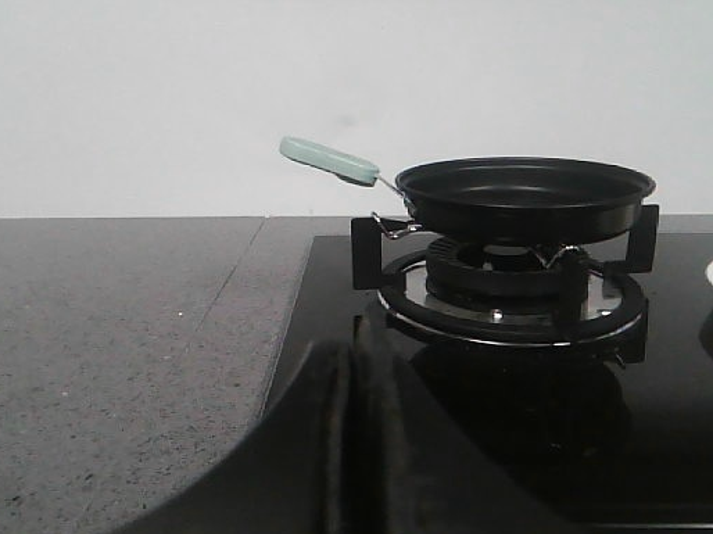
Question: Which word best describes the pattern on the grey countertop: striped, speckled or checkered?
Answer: Speckled

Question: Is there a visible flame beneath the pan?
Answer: No

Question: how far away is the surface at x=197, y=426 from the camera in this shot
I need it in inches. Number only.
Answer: 13.0

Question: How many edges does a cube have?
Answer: A cube has twelve edges.

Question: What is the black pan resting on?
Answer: A stove burner

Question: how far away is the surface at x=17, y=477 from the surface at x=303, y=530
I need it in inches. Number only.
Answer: 10.9

